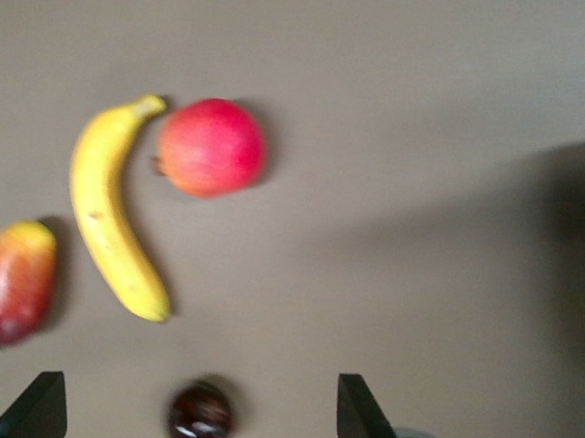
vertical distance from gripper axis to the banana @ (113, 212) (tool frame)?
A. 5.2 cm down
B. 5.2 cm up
B.
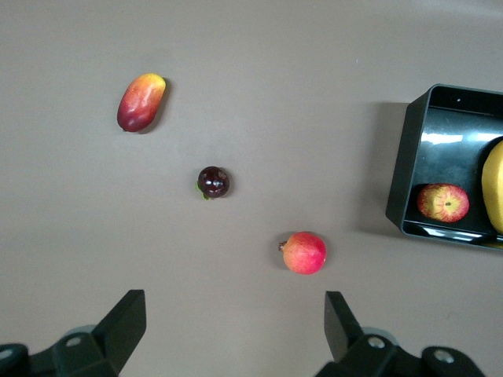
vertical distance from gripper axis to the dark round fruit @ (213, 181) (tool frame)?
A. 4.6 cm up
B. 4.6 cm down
A.
